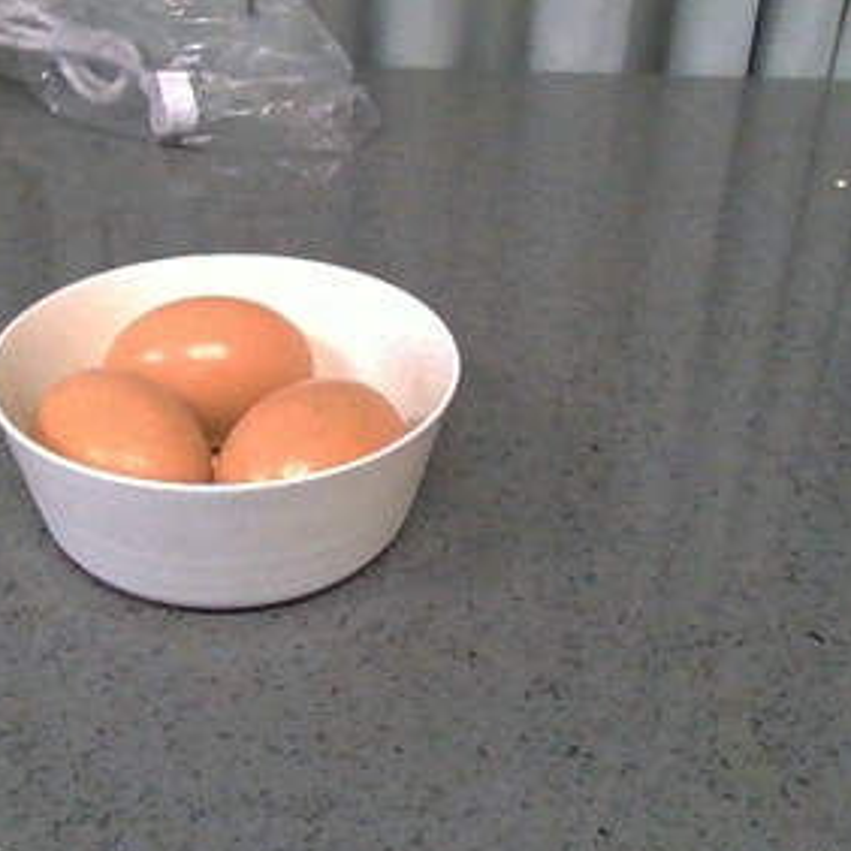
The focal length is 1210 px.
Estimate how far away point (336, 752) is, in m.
0.254
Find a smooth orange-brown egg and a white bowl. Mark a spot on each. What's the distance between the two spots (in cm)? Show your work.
Smooth orange-brown egg: pixel (110, 420), depth ~ 28.7 cm
White bowl: pixel (203, 547), depth ~ 27.0 cm
Difference across the image ~ 3.7 cm
Depth difference = 28.7 - 27.0 = 1.7 cm
Total distance = sqrt(difference across the image**2 + depth difference**2) = sqrt(3.7**2 + 1.7**2) = 4.1 cm
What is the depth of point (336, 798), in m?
0.244
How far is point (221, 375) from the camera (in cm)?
31.9
